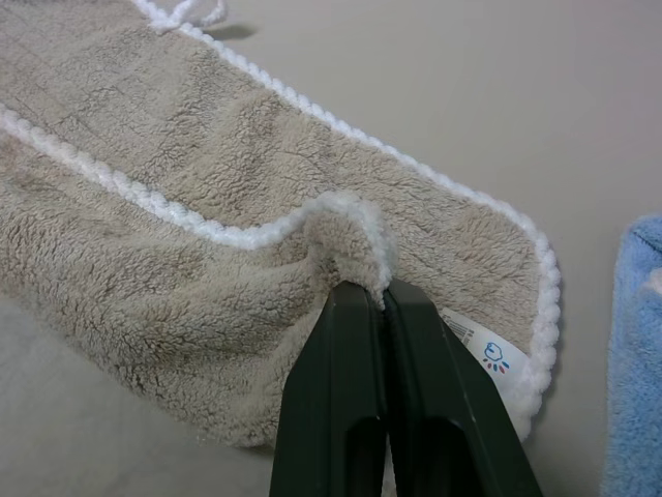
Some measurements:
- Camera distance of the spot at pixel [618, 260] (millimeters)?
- 126 mm
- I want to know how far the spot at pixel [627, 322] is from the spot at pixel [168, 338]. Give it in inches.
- 4.8 in
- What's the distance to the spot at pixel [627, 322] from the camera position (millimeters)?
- 113 mm
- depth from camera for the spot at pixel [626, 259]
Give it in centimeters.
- 12.3 cm
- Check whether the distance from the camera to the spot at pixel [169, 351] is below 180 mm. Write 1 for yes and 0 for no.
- 1
